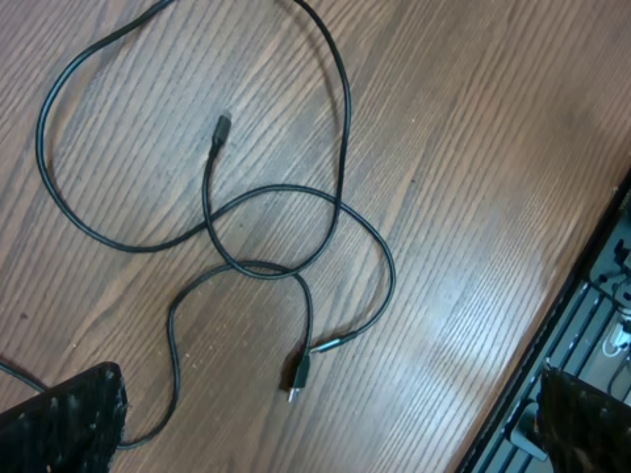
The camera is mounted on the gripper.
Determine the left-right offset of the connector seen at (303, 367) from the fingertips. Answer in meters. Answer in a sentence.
The lateral offset of the connector seen at (303, 367) from the gripper fingertips is 0.031 m to the left.
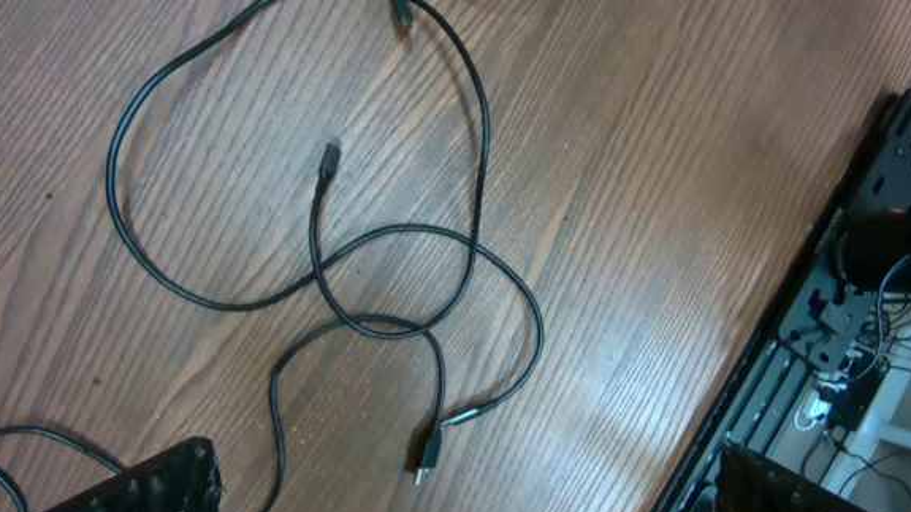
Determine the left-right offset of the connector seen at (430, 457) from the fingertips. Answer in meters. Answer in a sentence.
The lateral offset of the connector seen at (430, 457) from the gripper fingertips is 0.033 m to the left.
